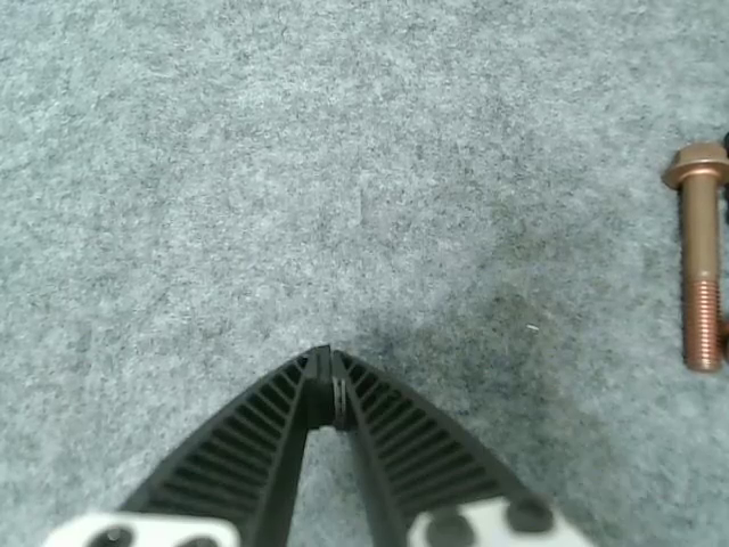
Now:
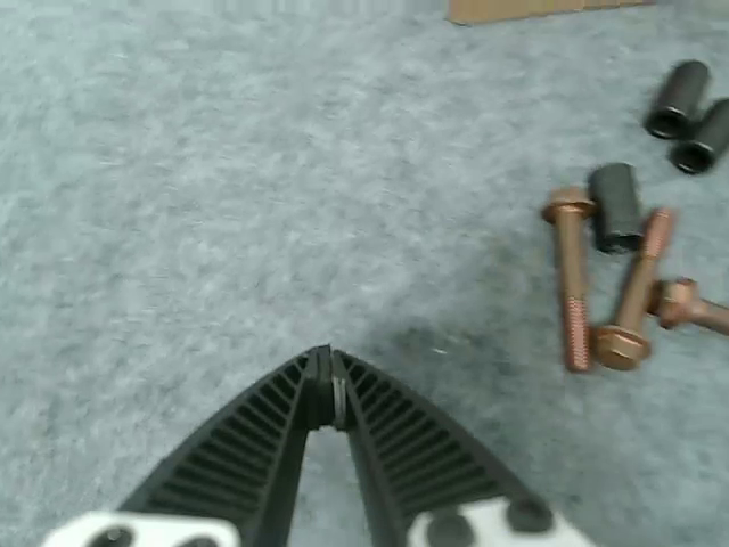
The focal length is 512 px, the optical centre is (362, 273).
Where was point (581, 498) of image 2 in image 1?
[690, 516]
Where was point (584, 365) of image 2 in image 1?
[709, 363]
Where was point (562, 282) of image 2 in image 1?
[686, 258]
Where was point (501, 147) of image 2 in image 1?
[617, 93]
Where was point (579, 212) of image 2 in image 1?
[712, 175]
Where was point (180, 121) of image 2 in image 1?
[239, 34]
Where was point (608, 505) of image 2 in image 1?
[721, 527]
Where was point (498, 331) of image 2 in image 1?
[601, 309]
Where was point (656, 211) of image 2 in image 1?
out of view
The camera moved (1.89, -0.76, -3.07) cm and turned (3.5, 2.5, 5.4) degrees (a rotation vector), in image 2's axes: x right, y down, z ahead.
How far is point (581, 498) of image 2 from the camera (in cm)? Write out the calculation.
Same point in image 1: (690, 516)
Lens distortion: small
Corrected for the turn = (690, 516) rotated by (-3.5, -2.5, -5.4) degrees = (691, 517)
Shift in x = 691 - 581 = 110 px
Pixels from centre = 691 - 362 = 329 px
Depth = (focal length * move right - pixels from centre * move ahead) / shift = (512 * 1.89 - 329 * (-3.07)) / 110 = (967.68 - (-1010.03)) / 110 = 1977.71 / 110 = 18.0 cm
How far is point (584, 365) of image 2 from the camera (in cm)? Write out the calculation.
Same point in image 1: (709, 363)
Lens distortion: small
Corrected for the turn = (709, 363) rotated by (-3.5, -2.5, -5.4) degrees = (689, 361)
Shift in x = 689 - 584 = 105 px
Pixels from centre = 689 - 362 = 327 px
Depth = (focal length * move right - pixels from centre * move ahead) / shift = (512 * 1.89 - 327 * (-3.07)) / 105 = (967.68 - (-1003.89)) / 105 = 1971.57 / 105 = 18.8 cm
